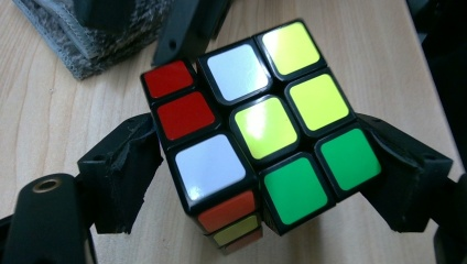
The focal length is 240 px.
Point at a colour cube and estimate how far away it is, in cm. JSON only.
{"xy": [271, 156], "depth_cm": 6.0}
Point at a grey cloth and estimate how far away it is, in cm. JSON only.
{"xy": [89, 48], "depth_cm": 12.7}
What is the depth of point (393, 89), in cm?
14.7
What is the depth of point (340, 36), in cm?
16.3
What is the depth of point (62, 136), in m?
0.13
